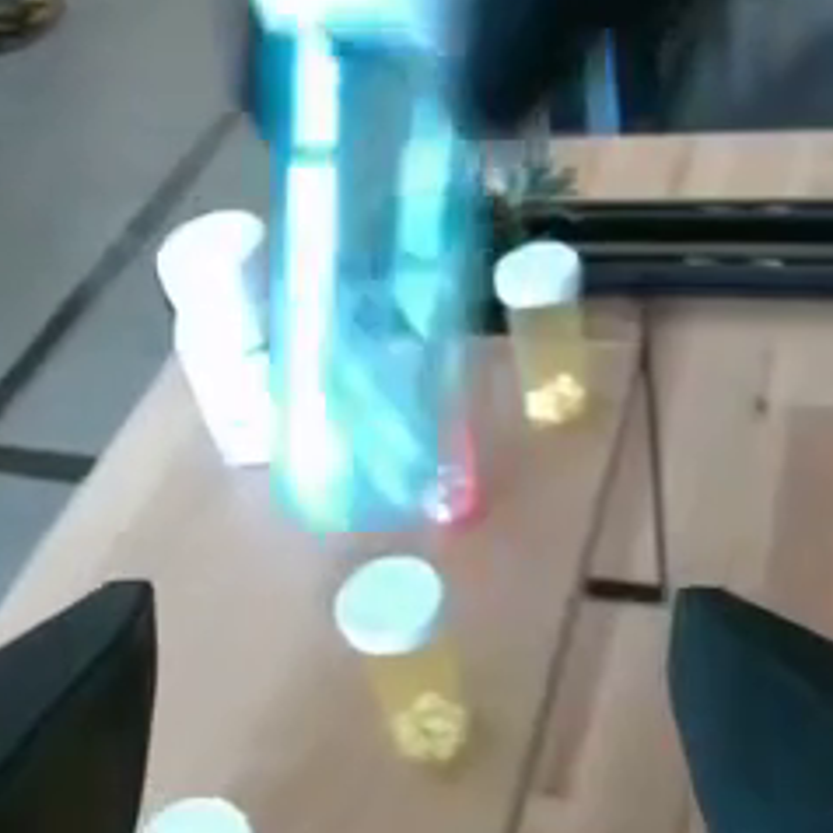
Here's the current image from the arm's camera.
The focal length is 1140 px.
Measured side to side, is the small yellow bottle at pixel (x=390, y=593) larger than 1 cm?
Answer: Yes
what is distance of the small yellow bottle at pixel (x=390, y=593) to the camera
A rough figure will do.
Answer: 28 cm
